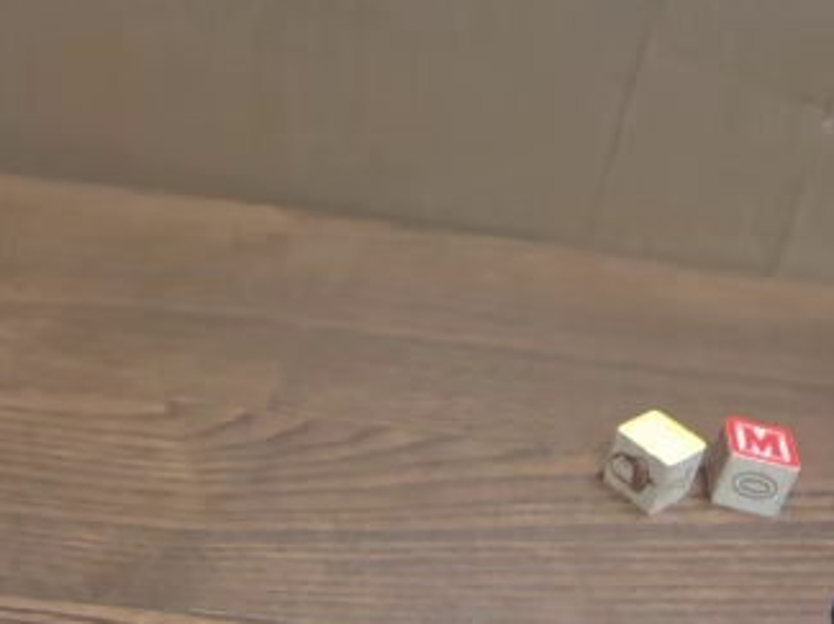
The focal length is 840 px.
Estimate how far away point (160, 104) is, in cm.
59.5
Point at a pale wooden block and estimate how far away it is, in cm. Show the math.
Location: (655, 458)
Edge pixels: (632, 501), (673, 419)
Size in the image = sqrt((673 - 632)^2 + (501 - 419)^2) = 92 px
Real size: about 4.2 cm
Distance from the camera = focal length * real size / size in the image = 840 * 4.2 / 92 = 38.3 cm
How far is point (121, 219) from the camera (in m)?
0.566
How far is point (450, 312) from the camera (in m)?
0.515
